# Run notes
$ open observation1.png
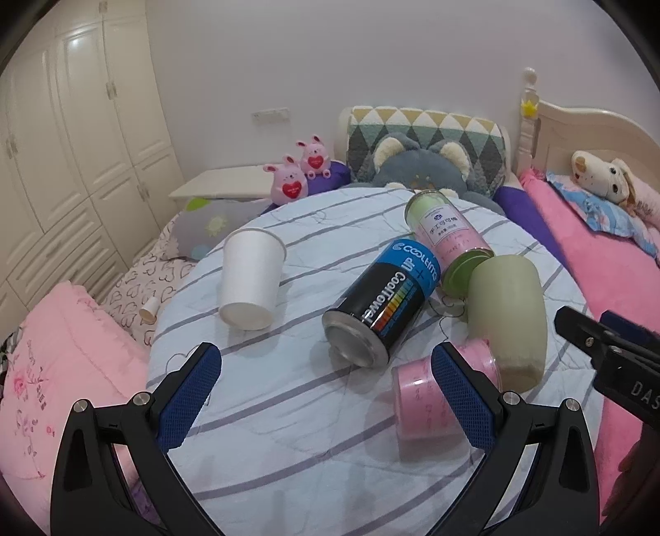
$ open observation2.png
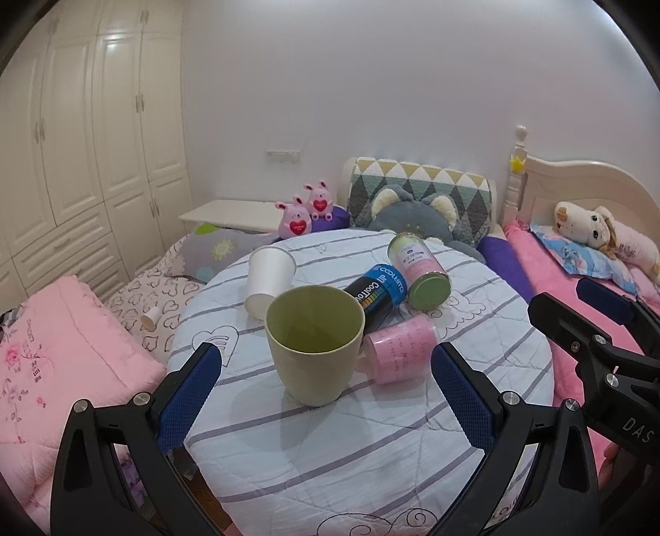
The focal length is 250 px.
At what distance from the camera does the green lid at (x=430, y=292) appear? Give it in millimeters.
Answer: 320 mm
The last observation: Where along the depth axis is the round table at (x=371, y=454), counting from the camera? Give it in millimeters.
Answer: 174 mm
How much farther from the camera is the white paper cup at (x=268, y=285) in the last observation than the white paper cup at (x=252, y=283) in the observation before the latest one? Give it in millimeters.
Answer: 89 mm
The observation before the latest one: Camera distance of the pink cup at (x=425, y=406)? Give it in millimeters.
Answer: 130 mm
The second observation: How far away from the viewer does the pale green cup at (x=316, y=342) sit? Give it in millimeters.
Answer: 247 mm
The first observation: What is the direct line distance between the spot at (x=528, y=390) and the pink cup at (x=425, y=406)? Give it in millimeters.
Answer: 117 mm
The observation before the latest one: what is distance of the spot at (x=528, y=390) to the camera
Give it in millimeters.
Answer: 148 mm
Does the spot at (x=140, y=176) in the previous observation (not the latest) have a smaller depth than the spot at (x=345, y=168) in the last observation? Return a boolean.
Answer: false
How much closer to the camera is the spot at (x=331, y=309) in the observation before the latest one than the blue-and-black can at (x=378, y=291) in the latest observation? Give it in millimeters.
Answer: 100 mm
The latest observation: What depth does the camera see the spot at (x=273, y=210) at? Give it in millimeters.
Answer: 1443 mm
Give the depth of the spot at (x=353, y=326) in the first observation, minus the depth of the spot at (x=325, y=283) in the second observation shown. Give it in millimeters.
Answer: -224 mm
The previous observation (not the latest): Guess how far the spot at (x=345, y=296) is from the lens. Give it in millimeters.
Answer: 196 mm
